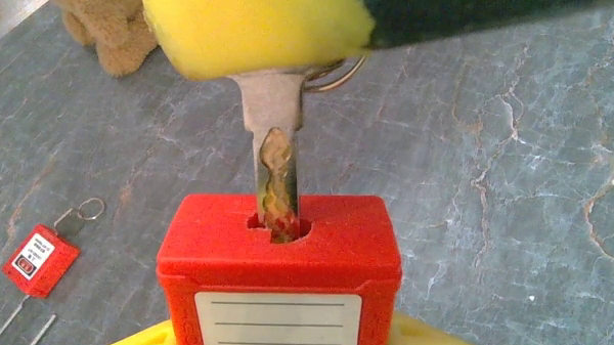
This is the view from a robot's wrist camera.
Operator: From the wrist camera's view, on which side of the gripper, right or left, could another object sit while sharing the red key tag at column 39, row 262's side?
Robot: left
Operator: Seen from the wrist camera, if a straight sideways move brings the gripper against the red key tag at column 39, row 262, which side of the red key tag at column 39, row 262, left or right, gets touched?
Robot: right
